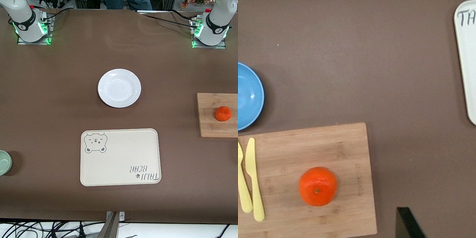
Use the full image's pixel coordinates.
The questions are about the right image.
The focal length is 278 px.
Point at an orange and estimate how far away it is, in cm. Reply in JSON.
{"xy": [317, 186], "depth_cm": 51.6}
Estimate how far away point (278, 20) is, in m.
0.57
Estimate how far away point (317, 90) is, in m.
0.58
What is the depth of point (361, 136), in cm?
57.0
